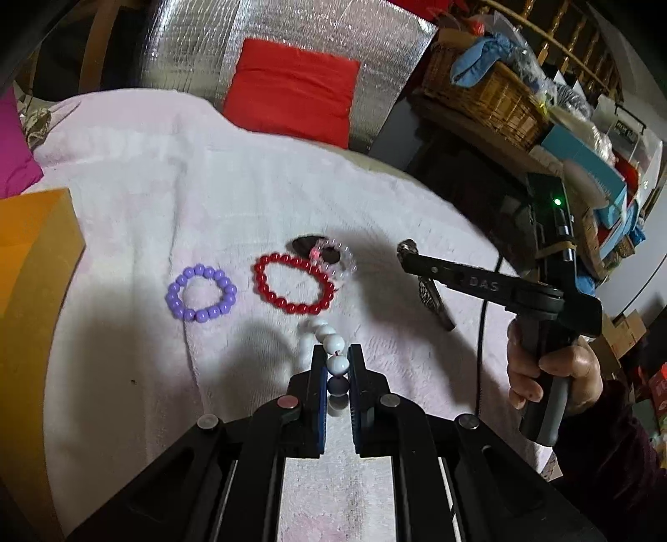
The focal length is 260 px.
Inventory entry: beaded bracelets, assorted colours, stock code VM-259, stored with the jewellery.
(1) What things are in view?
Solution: beaded bracelets, white cloth, red cushion, wicker basket, black gripper, a hand
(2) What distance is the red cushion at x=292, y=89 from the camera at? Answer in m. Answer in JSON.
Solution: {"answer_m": 0.578}
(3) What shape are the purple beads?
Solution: The purple beads are round.
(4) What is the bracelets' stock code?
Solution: The stock code is VM-259.
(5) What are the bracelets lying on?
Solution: a white cloth
